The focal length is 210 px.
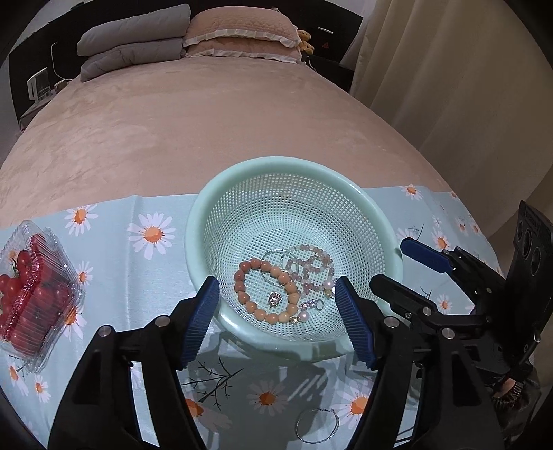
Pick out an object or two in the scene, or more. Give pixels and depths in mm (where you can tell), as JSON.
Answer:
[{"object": "daisy cloth", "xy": [114, 249], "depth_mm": 195}, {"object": "mint green mesh basket", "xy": [207, 207]}, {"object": "folded grey quilt", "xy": [131, 48]}, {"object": "thin silver hoop", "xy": [317, 425]}, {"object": "orange bead bracelet", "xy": [264, 290]}, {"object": "pale pink bead bracelet", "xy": [312, 266]}]

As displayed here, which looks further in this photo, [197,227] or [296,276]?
[296,276]

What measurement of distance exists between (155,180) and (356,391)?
37.5cm

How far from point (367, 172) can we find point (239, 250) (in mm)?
312

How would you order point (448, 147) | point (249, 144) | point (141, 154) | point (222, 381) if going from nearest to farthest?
point (222, 381), point (141, 154), point (249, 144), point (448, 147)

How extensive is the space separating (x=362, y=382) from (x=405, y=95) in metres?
1.48

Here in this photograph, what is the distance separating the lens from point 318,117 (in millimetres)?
510

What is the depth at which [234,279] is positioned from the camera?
0.725ft

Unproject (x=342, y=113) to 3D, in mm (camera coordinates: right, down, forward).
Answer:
(210, -351, 582)

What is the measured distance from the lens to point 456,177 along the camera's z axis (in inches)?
32.08

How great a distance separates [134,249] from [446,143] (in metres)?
1.33

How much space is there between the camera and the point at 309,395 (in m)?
0.16

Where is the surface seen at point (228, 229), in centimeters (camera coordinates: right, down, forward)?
(-5.5, 0.4, 24.3)

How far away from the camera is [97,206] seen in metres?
0.22

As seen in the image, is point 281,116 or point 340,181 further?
point 281,116

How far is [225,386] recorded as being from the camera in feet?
0.51

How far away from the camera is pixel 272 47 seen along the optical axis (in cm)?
91.1

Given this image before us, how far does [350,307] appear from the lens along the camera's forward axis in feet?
0.32
